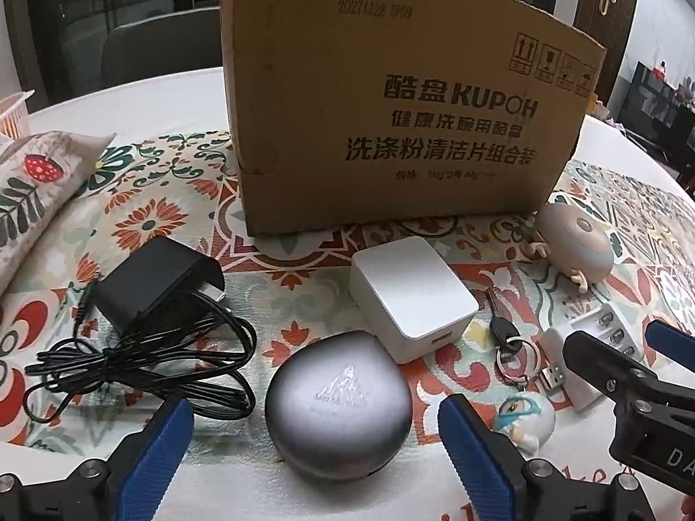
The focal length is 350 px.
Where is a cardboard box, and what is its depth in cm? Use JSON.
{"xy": [387, 91], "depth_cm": 13.2}
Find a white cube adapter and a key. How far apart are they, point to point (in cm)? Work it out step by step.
White cube adapter: pixel (415, 304), depth: about 14.5 cm
Key: pixel (503, 329), depth: about 15.8 cm
Difference across the image: about 5.4 cm
Depth difference = 15.8 - 14.5 = 1.3 cm
Distance = sqrt(difference across the image^2 + depth difference^2) = sqrt(5.4^2 + 1.3^2) = 5.6 cm
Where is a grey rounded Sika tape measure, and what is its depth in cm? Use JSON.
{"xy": [337, 405], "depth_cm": 11.2}
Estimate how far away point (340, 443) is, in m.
0.106
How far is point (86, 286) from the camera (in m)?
0.168
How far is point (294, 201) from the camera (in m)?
0.174
